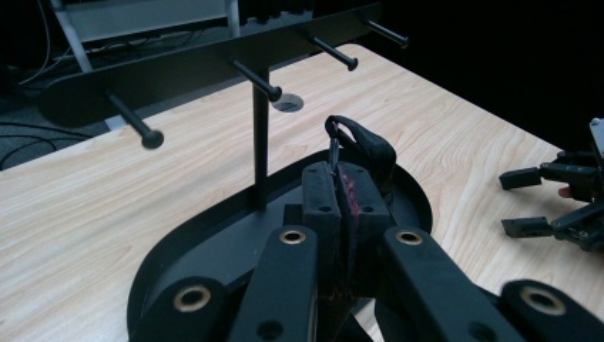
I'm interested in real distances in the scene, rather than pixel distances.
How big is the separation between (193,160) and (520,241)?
38.1cm

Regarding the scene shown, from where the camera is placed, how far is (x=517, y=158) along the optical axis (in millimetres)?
426

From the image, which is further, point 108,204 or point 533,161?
point 533,161

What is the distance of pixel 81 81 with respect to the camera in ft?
0.419

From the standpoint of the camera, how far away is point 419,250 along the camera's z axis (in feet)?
0.222

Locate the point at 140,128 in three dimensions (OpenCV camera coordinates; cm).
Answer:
(-6.5, -1.7, 12.4)

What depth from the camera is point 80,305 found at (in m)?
0.252

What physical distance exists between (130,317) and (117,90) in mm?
170

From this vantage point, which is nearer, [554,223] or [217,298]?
[217,298]

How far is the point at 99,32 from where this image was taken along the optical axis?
1.337 m

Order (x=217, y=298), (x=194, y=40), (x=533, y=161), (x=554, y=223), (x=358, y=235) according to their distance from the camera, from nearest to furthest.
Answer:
(x=217, y=298) → (x=358, y=235) → (x=554, y=223) → (x=533, y=161) → (x=194, y=40)

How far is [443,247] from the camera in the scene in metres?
0.319

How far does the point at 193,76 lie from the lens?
0.536ft

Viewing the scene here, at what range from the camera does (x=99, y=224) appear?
0.303 m

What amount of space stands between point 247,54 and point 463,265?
0.926 feet

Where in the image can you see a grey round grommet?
(287,104)

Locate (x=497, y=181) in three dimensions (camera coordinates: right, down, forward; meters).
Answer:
(0.250, 0.013, 0.392)

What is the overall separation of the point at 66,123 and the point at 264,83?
3.51 inches
